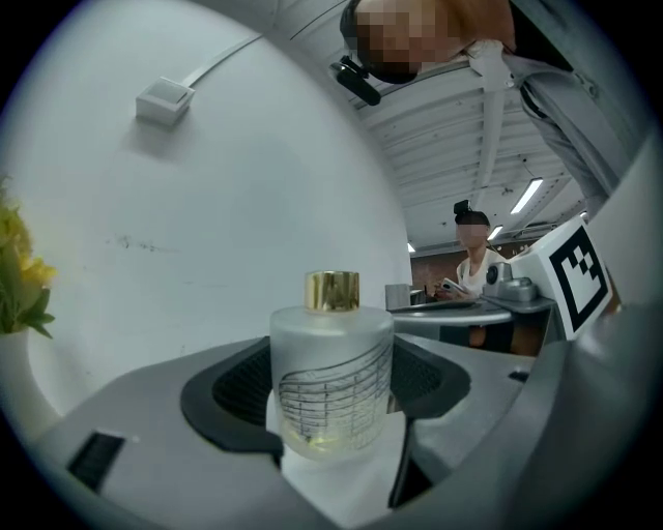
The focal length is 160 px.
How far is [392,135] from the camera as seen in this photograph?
1355 millimetres

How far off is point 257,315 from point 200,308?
10.3 centimetres

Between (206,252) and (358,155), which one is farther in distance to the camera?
(358,155)

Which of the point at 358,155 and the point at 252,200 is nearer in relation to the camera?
the point at 252,200

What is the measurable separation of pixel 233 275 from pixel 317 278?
0.24 meters

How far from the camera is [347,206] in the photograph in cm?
58.0

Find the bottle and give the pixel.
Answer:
[332,383]

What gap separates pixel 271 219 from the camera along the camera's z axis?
1.059ft

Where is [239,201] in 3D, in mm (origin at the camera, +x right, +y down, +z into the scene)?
(-180, -122, 269)

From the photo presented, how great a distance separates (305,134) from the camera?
1.421 ft

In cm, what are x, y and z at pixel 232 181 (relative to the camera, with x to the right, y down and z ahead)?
(-19.6, -16.2, 25.8)

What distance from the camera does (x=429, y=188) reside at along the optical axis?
2.18 meters

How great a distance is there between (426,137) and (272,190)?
196.7 cm

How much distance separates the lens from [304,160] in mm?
417

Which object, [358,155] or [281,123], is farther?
[358,155]

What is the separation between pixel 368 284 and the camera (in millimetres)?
637

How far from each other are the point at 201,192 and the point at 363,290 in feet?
1.86

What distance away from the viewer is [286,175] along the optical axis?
0.36m
